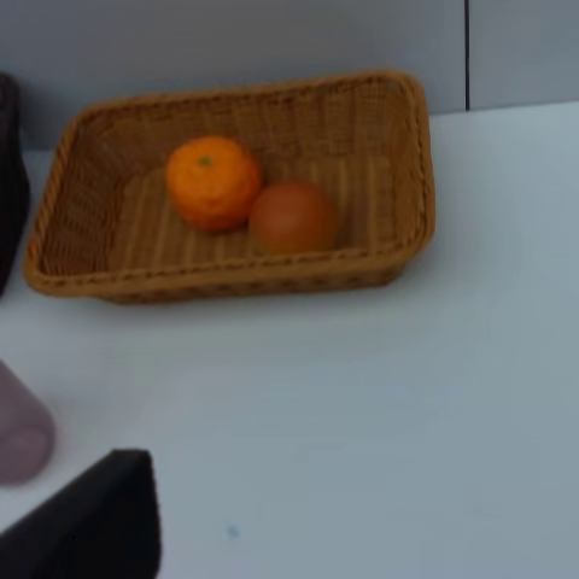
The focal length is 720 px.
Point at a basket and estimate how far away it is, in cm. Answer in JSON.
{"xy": [111, 240], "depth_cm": 59.9}
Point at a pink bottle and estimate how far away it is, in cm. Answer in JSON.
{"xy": [25, 419], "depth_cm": 47.6}
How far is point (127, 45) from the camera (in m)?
0.598
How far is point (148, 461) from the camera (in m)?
0.117
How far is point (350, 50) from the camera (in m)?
0.607
